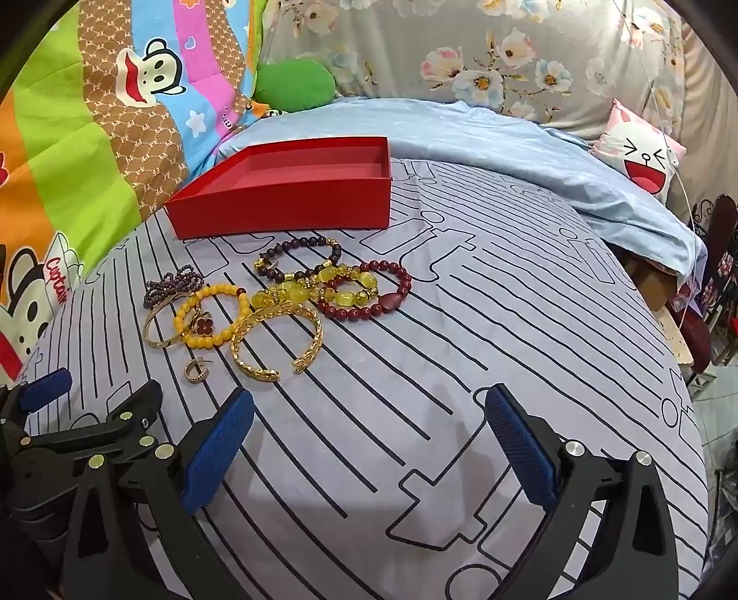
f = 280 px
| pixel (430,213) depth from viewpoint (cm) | 29 |
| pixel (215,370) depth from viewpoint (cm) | 15 |
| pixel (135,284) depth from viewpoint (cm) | 21 |
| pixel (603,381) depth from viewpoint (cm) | 14 |
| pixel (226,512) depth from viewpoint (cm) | 10 |
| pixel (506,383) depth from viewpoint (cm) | 15 |
